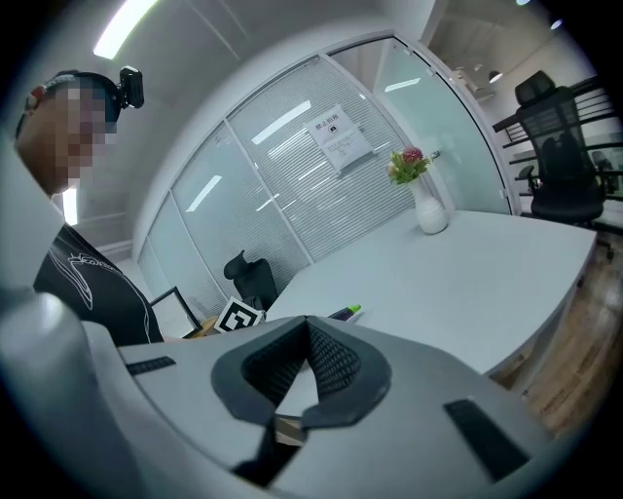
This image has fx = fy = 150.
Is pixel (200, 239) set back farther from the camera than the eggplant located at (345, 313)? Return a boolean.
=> true
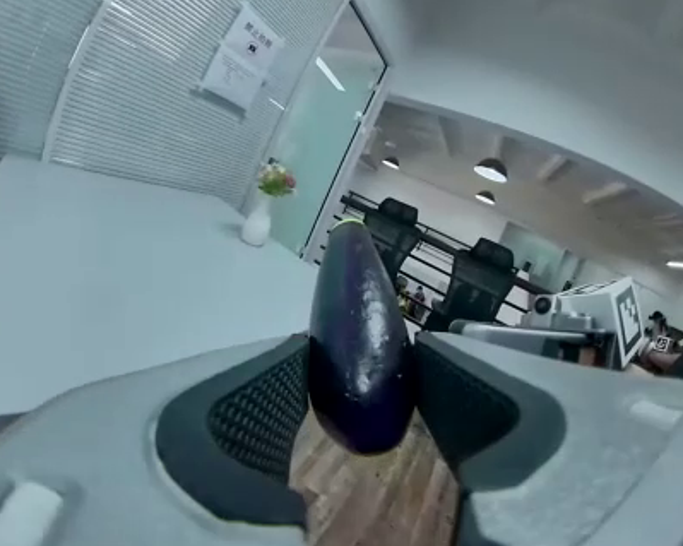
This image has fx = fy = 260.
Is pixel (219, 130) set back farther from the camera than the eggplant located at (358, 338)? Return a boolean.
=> true
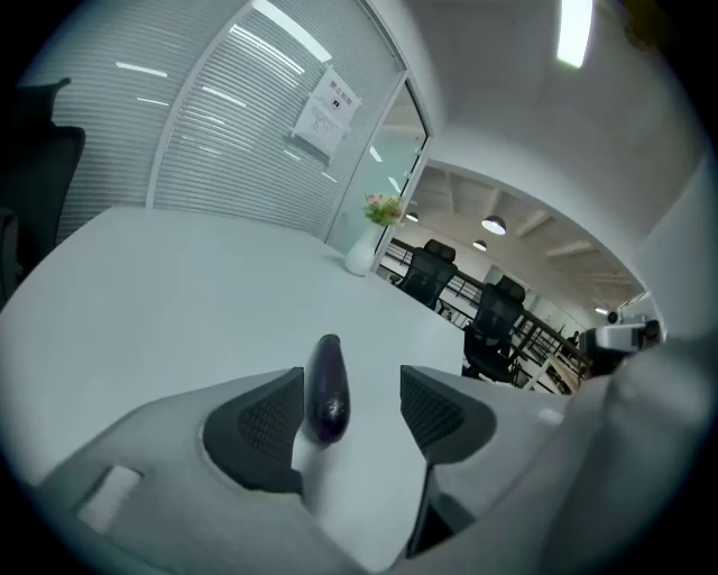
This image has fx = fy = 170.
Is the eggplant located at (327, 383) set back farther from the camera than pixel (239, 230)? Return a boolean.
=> false
